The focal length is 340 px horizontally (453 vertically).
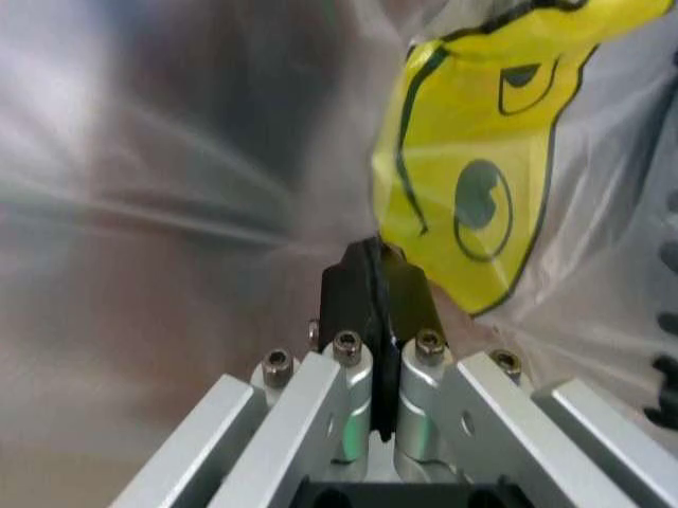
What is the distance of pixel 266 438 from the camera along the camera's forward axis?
6.3 centimetres

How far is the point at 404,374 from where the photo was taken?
9.0cm

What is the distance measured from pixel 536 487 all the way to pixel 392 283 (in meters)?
0.06

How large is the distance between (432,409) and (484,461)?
19 millimetres

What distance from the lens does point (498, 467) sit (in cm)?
6.7

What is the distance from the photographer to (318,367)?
0.258 ft

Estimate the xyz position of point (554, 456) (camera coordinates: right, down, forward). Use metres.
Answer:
(0.037, 0.026, 0.058)

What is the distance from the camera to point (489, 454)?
69 mm

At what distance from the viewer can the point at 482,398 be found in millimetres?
69

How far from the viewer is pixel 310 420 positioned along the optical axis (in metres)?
0.07

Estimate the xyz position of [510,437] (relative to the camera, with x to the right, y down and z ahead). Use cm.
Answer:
(3.2, 2.5, 6.3)

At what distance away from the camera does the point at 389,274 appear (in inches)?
4.64

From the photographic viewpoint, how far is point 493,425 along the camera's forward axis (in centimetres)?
6.7

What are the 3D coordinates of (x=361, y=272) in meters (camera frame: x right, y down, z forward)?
(0.008, 0.004, 0.120)
